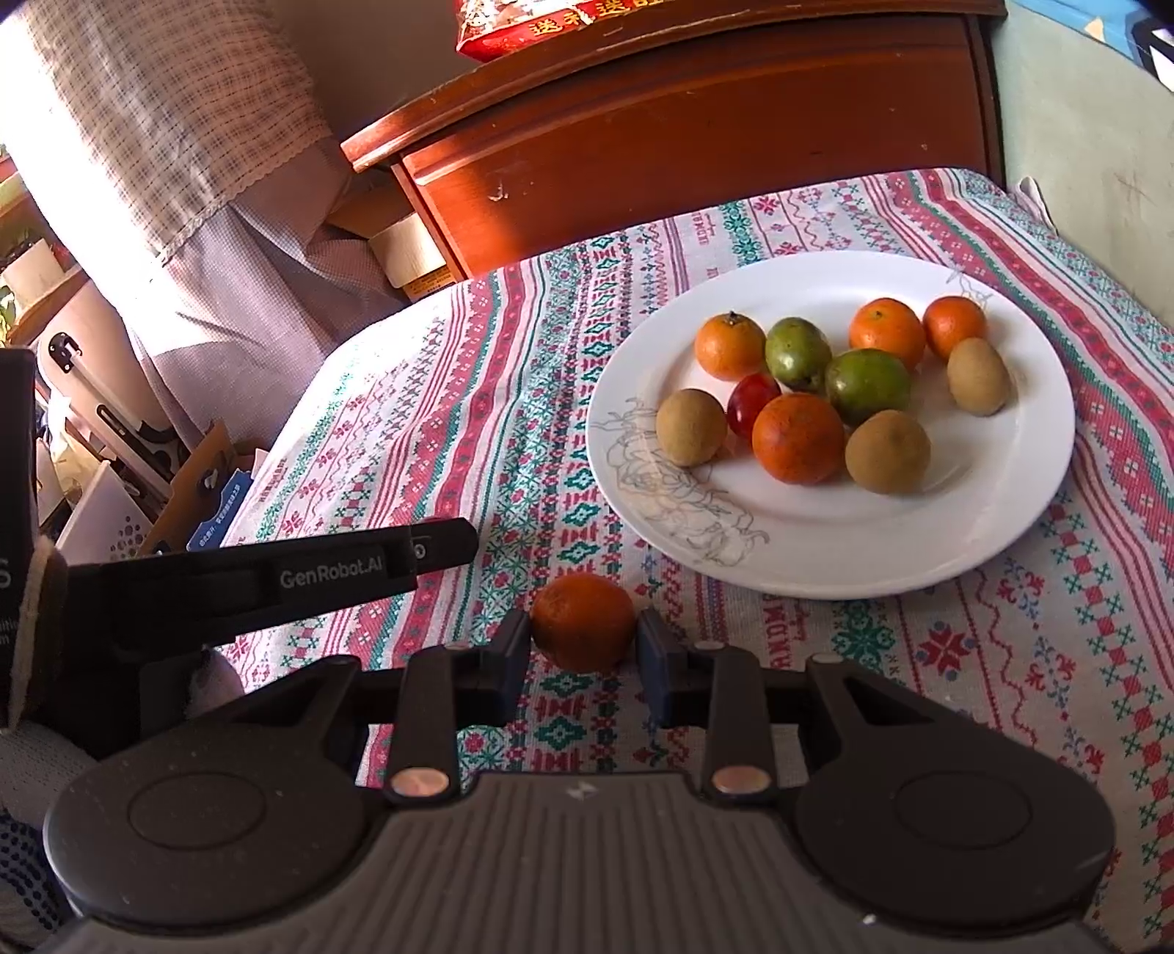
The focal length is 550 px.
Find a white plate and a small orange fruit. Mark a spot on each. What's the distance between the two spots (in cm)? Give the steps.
White plate: pixel (1027, 513), depth ≈ 12.1 cm
Small orange fruit: pixel (583, 620), depth ≈ 13.3 cm
Offset in the image plane ≈ 13.4 cm
Depth offset = 13.3 − 12.1 = 1.2 cm
Straight-line distance = √(offset in the image plane² + depth offset²) = √(13.4² + 1.2²) = 13.5 cm
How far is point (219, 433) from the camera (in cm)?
54.5
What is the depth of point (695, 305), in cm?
26.0
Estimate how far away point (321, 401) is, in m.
0.39
